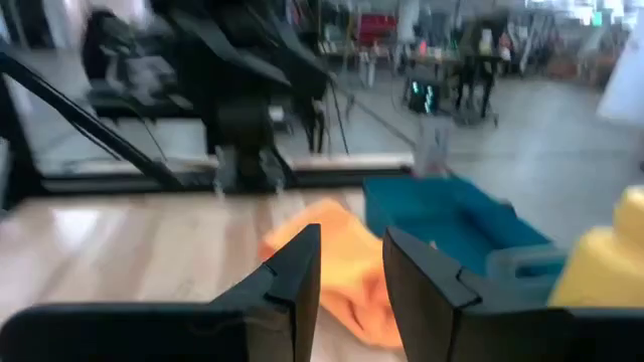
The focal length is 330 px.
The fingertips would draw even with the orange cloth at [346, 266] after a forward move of 20.0 cm.
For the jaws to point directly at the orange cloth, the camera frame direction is down.
